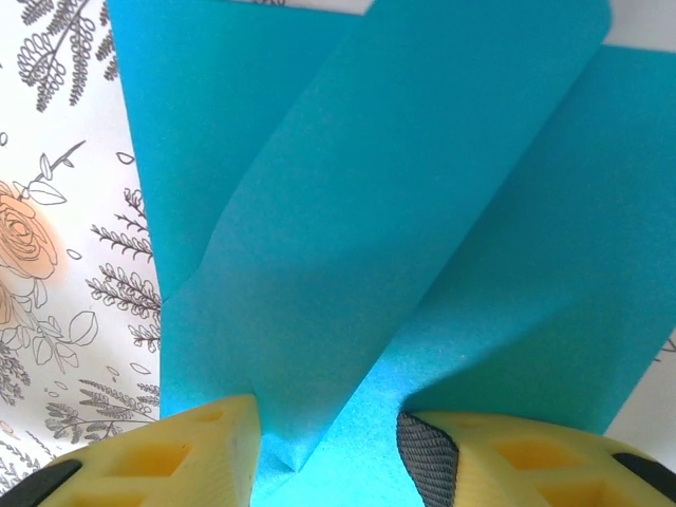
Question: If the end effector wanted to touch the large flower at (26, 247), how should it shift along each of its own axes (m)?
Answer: The TCP reaches the large flower at (26, 247) after a tool-frame translation of 0.086 metres left, 0.026 metres up and 0.032 metres forward.

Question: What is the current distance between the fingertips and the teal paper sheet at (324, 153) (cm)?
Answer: 5.9 centimetres, roughly.

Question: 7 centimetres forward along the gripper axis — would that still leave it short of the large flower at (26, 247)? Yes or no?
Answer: no

